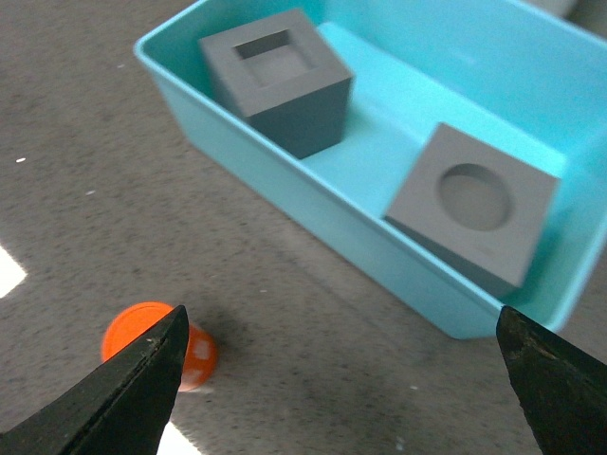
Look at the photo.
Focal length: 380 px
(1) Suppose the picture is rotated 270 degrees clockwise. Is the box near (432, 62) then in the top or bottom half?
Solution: top
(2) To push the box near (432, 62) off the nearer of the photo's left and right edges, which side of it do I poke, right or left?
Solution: left
